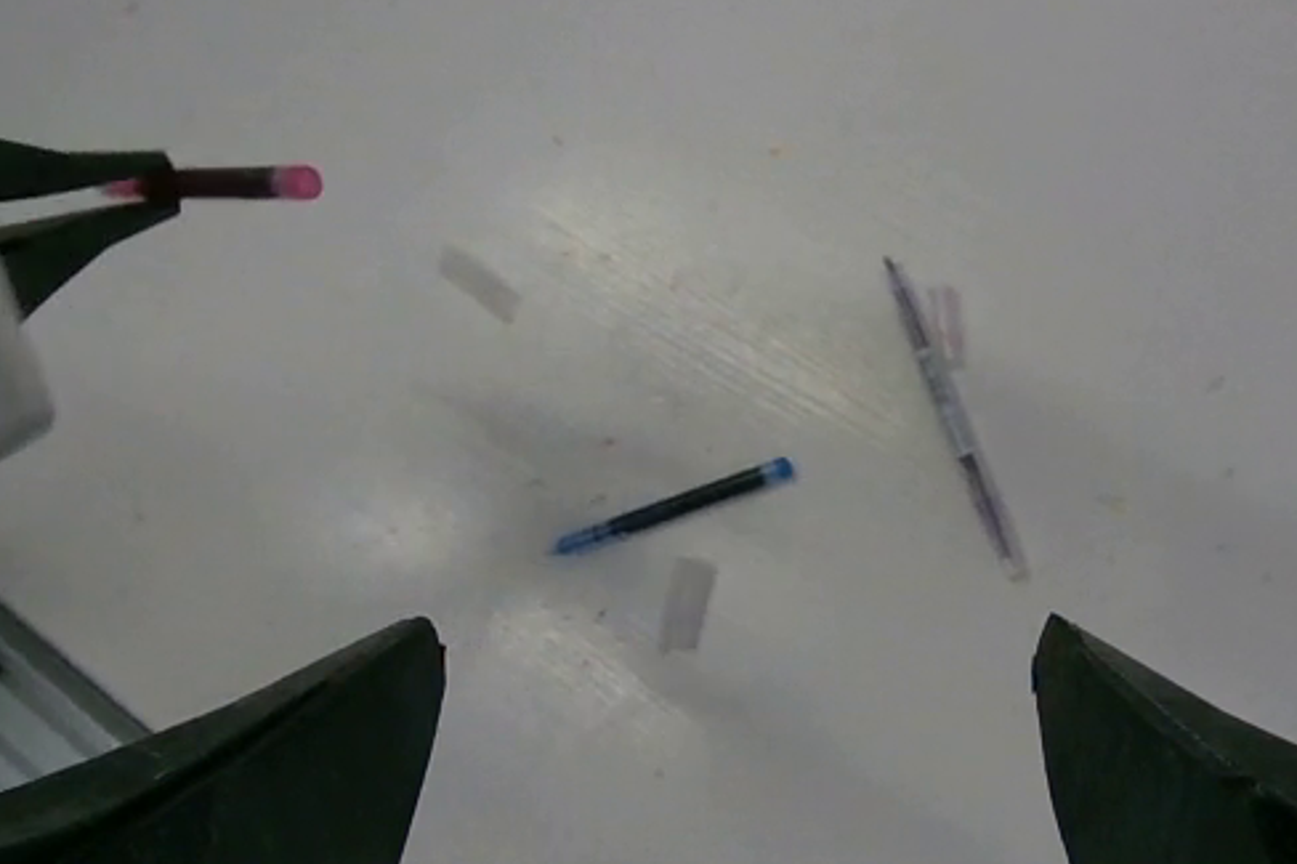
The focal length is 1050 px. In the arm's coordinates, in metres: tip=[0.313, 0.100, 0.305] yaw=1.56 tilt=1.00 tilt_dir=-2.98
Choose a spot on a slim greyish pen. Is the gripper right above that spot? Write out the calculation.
Slim greyish pen: at (990, 506)
Going straight down, the gripper lands at: (944, 631)
Offset right in the image ≈ 0.019 m
Offset up in the image ≈ 0.051 m
Image right, in the arm's axes = (cos(yaw), sin(yaw)) = (cos(1.56), sin(1.56)) = (0.011, 1.000)
Image up, in the arm's axes = (-sin(yaw), cos(yaw)) = (-1.000, 0.011)
Move = offset right × image right + offset up × image up = 0.019 × (0.011, 1.000) + 0.051 × (-1.000, 0.011) = (-0.051, 0.020) m
New position = tip + move = (0.313, 0.100) + (-0.051, 0.020) = (0.262, 0.120) m
Length of the move = √((-0.051)² + 0.020²) = 0.055 m
Lined up (within 0.02 m)? 0.055 ≥ 0.02, so no
